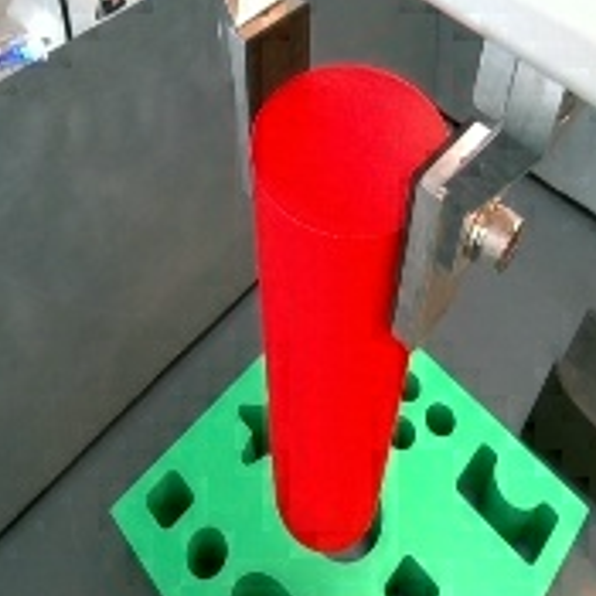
Q: For this image, determine the depth of the spot at (x=430, y=512).
a) 0.354m
b) 0.178m
A: a)
Q: The green block at (x=355, y=573) is how far from the camera?
a) 0.333m
b) 0.057m
c) 0.103m
d) 0.185m
A: a)
Q: Where along the depth axis is the red cylinder at (x=325, y=315), counting from the camera?
a) 0.236m
b) 0.147m
A: b)
Q: Would you say the spot at (x=441, y=573) or the spot at (x=270, y=246) is farther from the camera?
a) the spot at (x=441, y=573)
b) the spot at (x=270, y=246)
A: a)
Q: quick check: the spot at (x=127, y=83) or the spot at (x=386, y=342) closer to cam?
a) the spot at (x=386, y=342)
b) the spot at (x=127, y=83)
A: a)
Q: how far between the red cylinder at (x=325, y=315) and the green block at (x=355, y=573)
a) 0.490m
b) 1.054m
c) 0.228m
d) 2.267m
A: c)
Q: Taking depth into account, what's the distance between the spot at (x=441, y=573) and the spot at (x=11, y=93)?
a) 4.228m
b) 0.400m
c) 1.927m
d) 0.878m
A: b)
